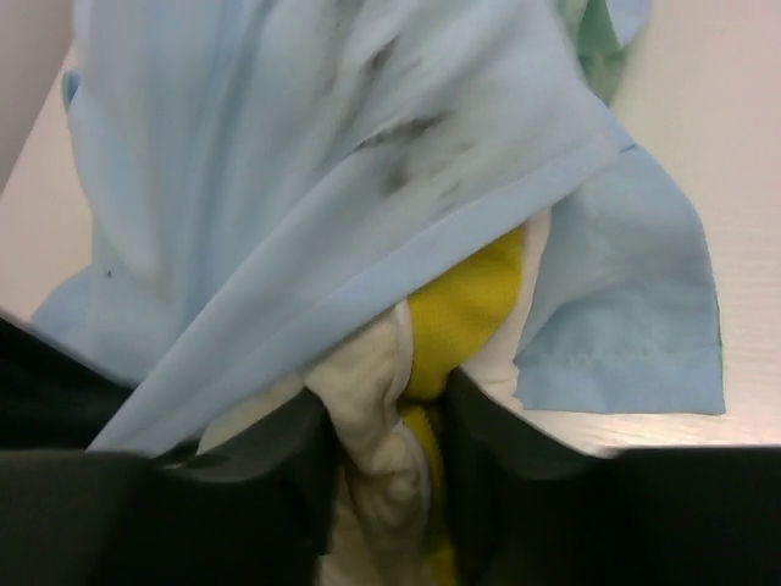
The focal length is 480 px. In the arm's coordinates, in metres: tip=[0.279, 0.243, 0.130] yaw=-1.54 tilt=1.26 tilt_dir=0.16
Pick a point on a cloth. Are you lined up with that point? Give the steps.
Cloth: at (291, 161)
Going straight down, the gripper lands at: (389, 371)
Offset right in the image ≈ -0.007 m
Offset up in the image ≈ 0.046 m
Image right, in the arm's axes = (cos(yaw), sin(yaw)) = (cos(-1.54), sin(-1.54)) = (0.031, -1.000)
Image up, in the arm's axes = (-sin(yaw), cos(yaw)) = (1.000, 0.031)
Move = offset right * image right + offset up * image up = -0.007 * (0.031, -1.000) + 0.046 * (1.000, 0.031) = (0.046, 0.008) m
Target = tip + move = (0.279, 0.243) + (0.046, 0.008) = (0.325, 0.251) m
Distance to move = sqrt(0.046^2 + 0.008^2) = 0.047 m
Lined up (within 0.02 m)? 0.047 >= 0.02, so no
